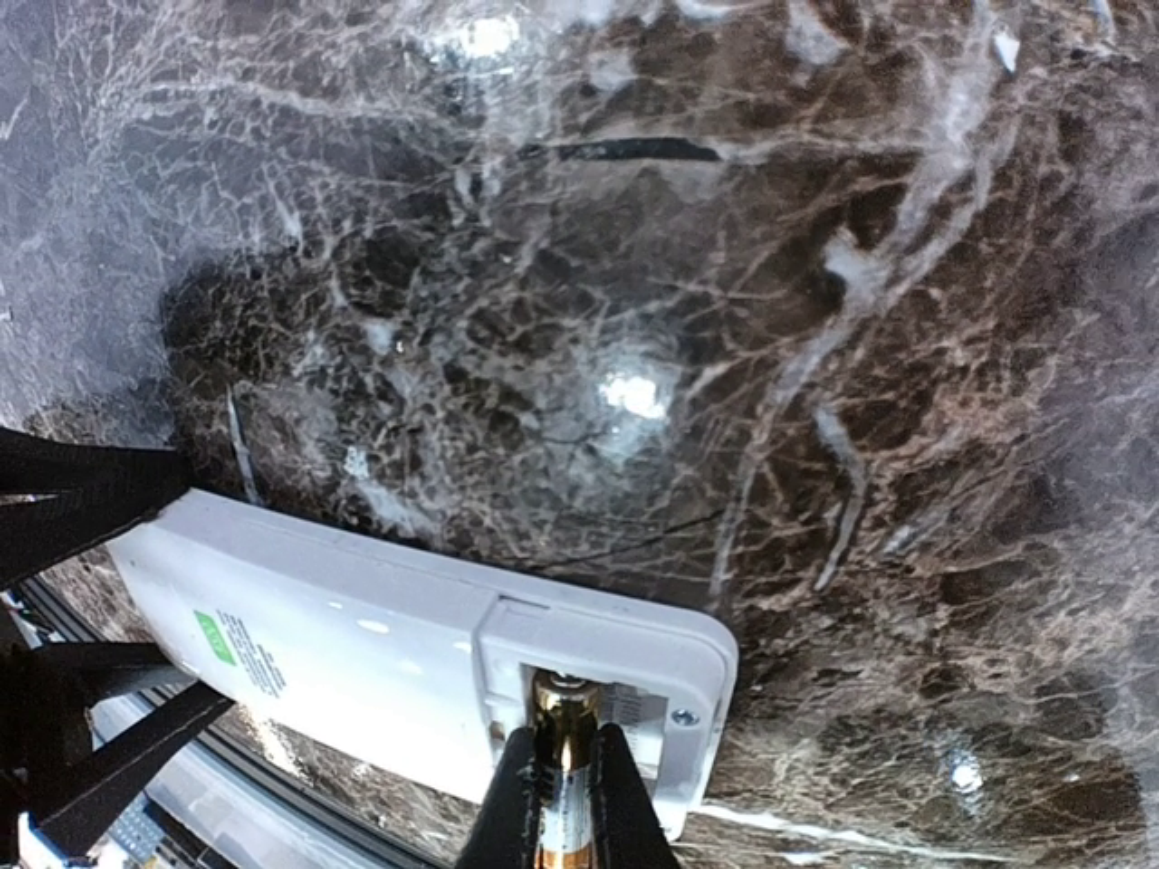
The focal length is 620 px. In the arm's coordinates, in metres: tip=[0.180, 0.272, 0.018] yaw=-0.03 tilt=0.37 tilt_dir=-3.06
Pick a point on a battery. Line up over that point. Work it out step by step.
Battery: pixel (565, 697)
Spot straight below the gripper: (564, 750)
Error right in the picture ≈ 0.001 m
Error up in the picture ≈ 0.017 m
Picture right, in the arm's axes = (cos(yaw), sin(yaw)) = (cos(-0.03), sin(-0.03)) = (1.000, -0.030)
Picture up, in the arm's axes = (-sin(yaw), cos(yaw)) = (0.030, 1.000)
Move = error right · picture right + error up · picture up = 0.001 · (1.000, -0.030) + 0.017 · (0.030, 1.000) = (0.002, 0.017) m
New position = tip + move = (0.180, 0.272) + (0.002, 0.017) = (0.182, 0.289) m
Length of the move = √(0.002² + 0.017²) = 0.017 m
Lined up before moving (within 0.02 m)? 0.017 < 0.02, so yes
